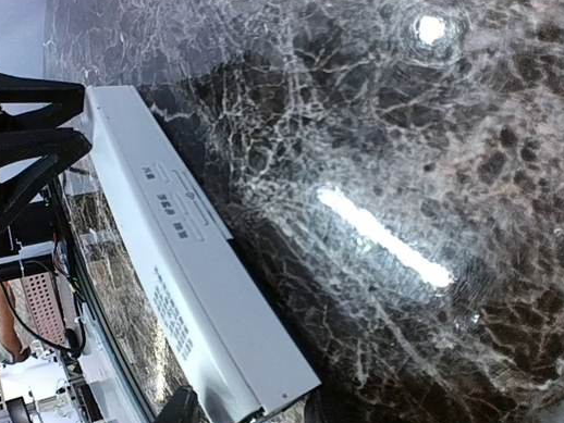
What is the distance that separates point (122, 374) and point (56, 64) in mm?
362

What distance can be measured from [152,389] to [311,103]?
250 mm

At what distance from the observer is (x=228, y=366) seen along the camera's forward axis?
8.2 cm

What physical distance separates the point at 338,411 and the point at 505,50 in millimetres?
80

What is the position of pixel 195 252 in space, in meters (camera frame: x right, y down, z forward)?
(-0.024, 0.012, 0.103)

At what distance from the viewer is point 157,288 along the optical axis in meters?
0.106

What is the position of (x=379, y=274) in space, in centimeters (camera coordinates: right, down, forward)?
(2.1, 1.3, 7.6)

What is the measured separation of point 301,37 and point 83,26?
0.812 feet

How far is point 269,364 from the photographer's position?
0.086 metres

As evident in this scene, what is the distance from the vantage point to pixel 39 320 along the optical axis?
809 mm

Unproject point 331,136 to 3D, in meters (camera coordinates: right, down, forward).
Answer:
(0.011, -0.016, 0.080)

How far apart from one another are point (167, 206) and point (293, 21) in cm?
6.6

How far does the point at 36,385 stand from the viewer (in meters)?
2.657

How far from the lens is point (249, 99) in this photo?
0.099 m

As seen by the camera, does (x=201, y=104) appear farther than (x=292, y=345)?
Yes

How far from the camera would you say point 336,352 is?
0.294 feet

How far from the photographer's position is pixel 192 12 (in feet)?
0.374

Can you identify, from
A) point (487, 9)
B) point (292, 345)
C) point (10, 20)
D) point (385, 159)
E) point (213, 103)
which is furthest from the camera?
point (10, 20)

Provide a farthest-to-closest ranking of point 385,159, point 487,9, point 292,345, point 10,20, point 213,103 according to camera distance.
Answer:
1. point 10,20
2. point 213,103
3. point 292,345
4. point 385,159
5. point 487,9

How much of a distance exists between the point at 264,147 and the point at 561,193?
0.072 metres

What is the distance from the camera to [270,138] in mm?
96

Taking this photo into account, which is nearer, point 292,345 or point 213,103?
point 292,345

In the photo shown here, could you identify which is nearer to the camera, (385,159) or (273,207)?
(385,159)
